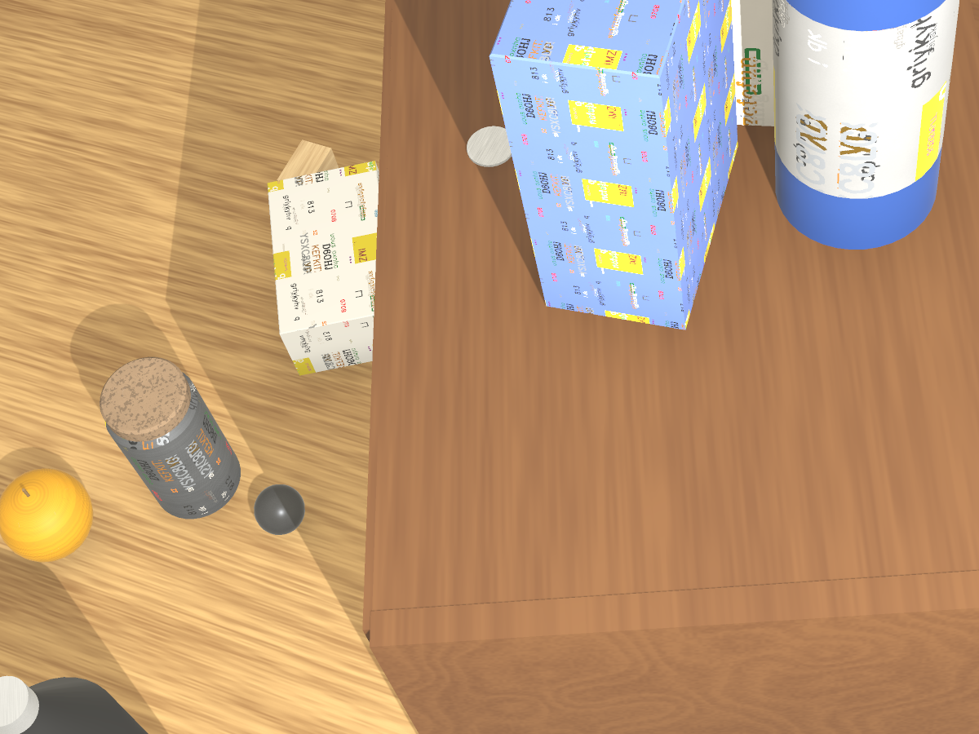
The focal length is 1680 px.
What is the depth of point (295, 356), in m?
1.381
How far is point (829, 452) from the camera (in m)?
0.737
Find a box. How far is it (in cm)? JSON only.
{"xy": [619, 146], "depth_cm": 67.4}
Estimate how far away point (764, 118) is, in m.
0.829
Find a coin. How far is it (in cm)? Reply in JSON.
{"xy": [489, 147], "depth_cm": 85.2}
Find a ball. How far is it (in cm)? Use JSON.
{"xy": [279, 509], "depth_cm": 130.0}
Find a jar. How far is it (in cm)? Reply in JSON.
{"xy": [170, 437], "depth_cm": 124.5}
